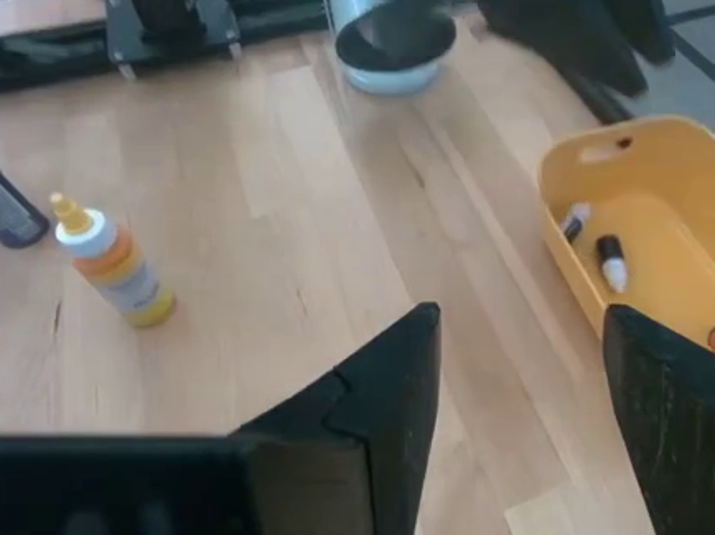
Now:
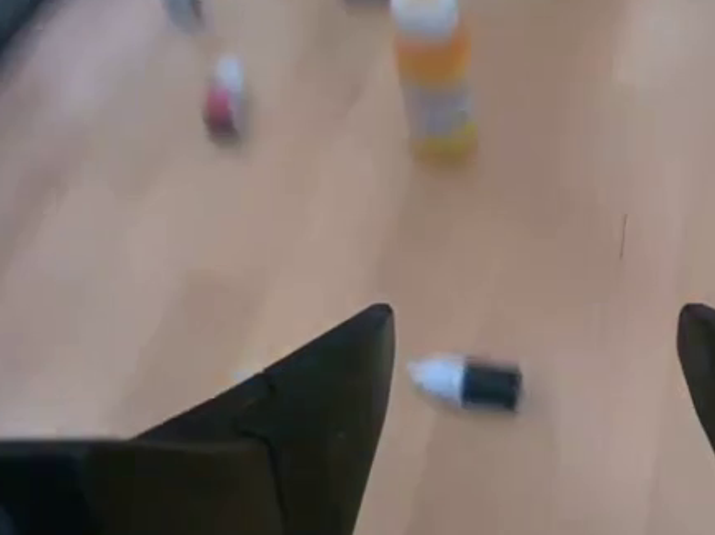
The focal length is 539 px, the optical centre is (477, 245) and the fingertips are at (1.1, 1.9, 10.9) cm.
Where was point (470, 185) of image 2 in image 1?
[186, 324]
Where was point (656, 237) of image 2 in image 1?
[321, 291]
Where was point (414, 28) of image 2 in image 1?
[88, 254]
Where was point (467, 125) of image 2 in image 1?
[161, 289]
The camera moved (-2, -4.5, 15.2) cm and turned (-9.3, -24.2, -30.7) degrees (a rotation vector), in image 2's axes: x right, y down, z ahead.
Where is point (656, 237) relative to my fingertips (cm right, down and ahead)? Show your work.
Same point in image 1: (321, 291)
Lens distortion: small
With the camera's turn undone = (321, 291) rotated by (9.3, 24.2, 30.7) degrees = (565, 182)
Shift in x = 565 − 656 = -91 px
Pixels from centre = 565 − 477 = 88 px
Depth = (focal length × move right − pixels from centre × move ahead) / shift = (539 × (-2) − 88 × 15.2) / (-91) = (-1078 − 1337.6) / (-91) = -2415.6 / (-91) = 26.5 cm
Right of the camera = (x − centre x) × depth / focal length = (656 − 477) × 26.5 / 539 = 8.8 cm
Down from the camera = (y − centre y) × depth / focal length = (237 − 245) × 26.5 / 539 = -0.4 cm
Offset = (right, down, depth) − fingertips = (8.8, -0.4, 26.5) − (1.1, 1.9, 10.9) = (7.7, -2.3, 15.6) cm
Is that point where the fingertips would close? no
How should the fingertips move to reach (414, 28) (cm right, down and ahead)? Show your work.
Same point in image 1: (88, 254)
Lens distortion: small, but the parallax is too slight for a reliable depth
Depth ≈ 21.6 cm
Right of the camera = (x − centre x) × depth / focal length = (414 − 477) × 21.6 / 539 = -2.5 cm
Down from the camera = (y − centre y) × depth / focal length = (28 − 245) × 21.6 / 539 = -8.7 cm
Offset = (right, down, depth) − fingertips = (-2.5, -8.7, 21.6) − (1.1, 1.9, 10.9) = (-3.6, -10.6, 10.7) cm
Is that point where the fingertips would close? no
